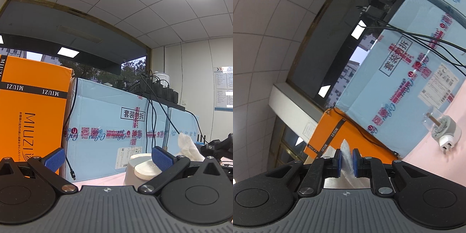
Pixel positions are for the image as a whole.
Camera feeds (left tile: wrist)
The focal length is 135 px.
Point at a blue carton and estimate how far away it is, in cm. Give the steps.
Position in the image: (107, 125)
Edges: (94, 178), (118, 89)
Size in pixels = sqrt((118 - 94)^2 + (178 - 89)^2) = 92 px
True size: about 29.5 cm
Distance from the camera = focal length * true size / size in pixels = 135 * 29.5 / 92 = 43.3 cm
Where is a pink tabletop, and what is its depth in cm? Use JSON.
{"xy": [100, 181], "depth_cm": 38.2}
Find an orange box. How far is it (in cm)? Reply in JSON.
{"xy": [23, 114], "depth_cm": 24.0}
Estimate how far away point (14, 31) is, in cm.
220.2
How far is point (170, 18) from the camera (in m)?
1.681
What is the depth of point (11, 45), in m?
2.351
